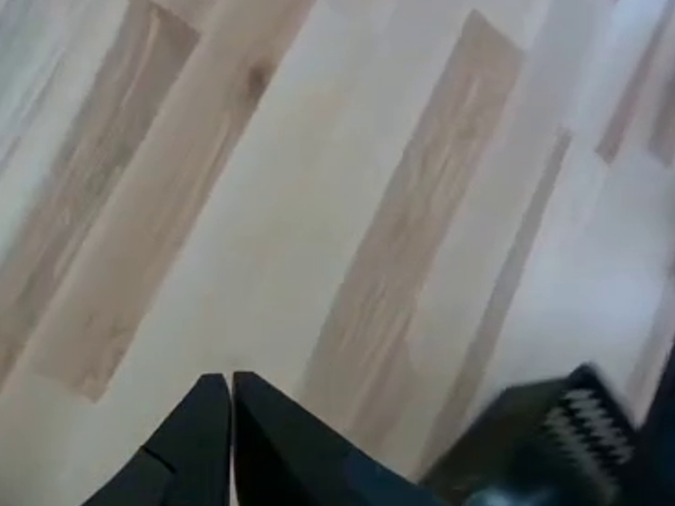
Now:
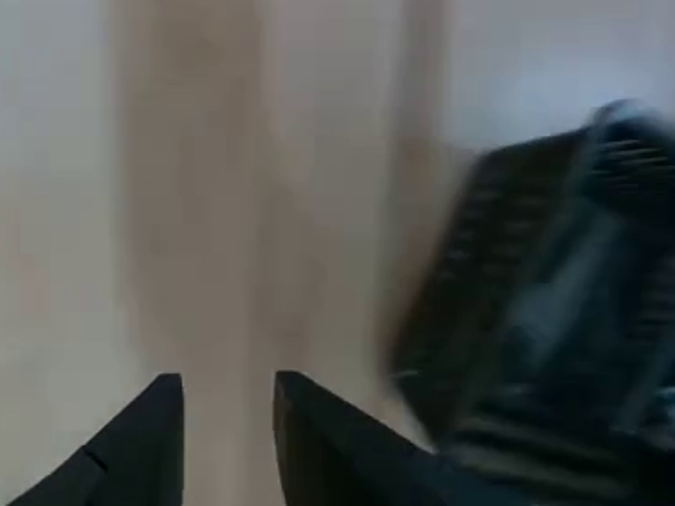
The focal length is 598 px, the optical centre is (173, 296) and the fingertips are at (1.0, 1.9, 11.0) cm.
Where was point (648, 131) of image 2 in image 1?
[599, 385]
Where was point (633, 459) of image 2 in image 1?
out of view
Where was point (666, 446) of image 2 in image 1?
out of view
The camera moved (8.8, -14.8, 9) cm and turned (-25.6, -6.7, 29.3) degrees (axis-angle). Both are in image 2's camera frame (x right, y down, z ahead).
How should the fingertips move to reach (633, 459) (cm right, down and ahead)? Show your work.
Match in image 1: out of view, so can't triangulate
Estimated depth: about 26.1 cm
Right of the camera: about 20.4 cm
Down from the camera: about 7.2 cm
Offset = (right, down, depth) - fingertips = (20.4, 7.2, 26.1) - (1.0, 1.9, 11.0) = (19.4, 5.3, 15.1) cm
Between the fingers? no
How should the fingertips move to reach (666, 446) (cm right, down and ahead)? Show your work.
Match in image 1: out of view, so can't triangulate
Estimated depth: about 25.5 cm
Right of the camera: about 21.4 cm
Down from the camera: about 6.5 cm
Offset = (right, down, depth) - fingertips = (21.4, 6.5, 25.5) - (1.0, 1.9, 11.0) = (20.4, 4.6, 14.5) cm
Between the fingers? no
